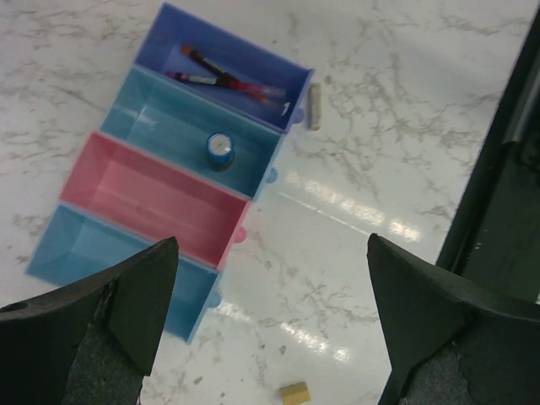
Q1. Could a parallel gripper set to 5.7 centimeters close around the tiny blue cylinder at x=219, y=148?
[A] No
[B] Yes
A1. [B]

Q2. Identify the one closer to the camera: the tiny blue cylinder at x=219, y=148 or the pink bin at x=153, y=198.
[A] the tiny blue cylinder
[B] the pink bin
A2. [A]

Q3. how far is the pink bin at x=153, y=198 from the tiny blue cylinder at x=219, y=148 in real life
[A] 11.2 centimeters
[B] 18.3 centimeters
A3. [A]

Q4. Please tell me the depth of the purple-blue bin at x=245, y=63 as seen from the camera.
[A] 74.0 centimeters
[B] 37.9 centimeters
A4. [B]

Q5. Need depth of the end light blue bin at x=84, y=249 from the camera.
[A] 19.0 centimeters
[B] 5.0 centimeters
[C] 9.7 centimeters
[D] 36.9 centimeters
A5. [D]

